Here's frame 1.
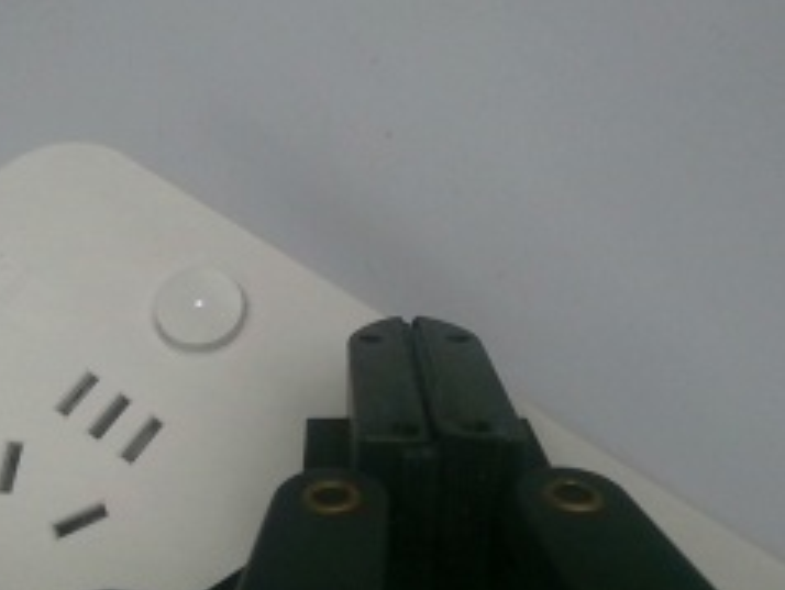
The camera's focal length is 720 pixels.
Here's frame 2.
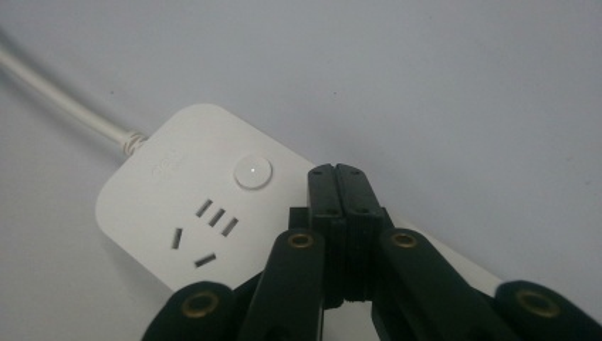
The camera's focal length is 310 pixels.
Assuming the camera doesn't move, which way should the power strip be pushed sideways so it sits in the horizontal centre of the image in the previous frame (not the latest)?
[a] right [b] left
a

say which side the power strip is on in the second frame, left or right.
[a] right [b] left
b

